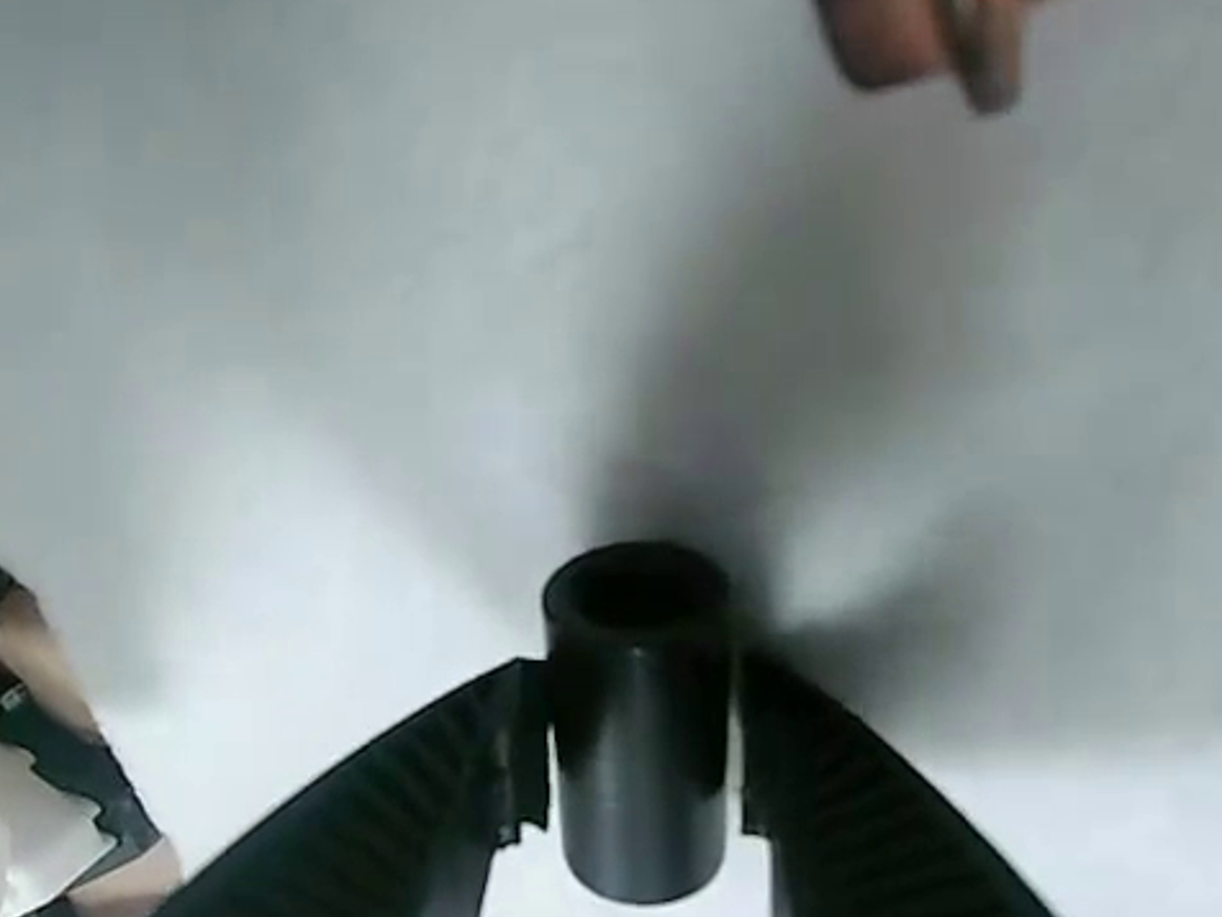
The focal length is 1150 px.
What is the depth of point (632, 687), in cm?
11.8
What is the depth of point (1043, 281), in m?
0.099
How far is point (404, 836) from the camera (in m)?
0.103
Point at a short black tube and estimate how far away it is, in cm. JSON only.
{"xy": [645, 725], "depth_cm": 12.1}
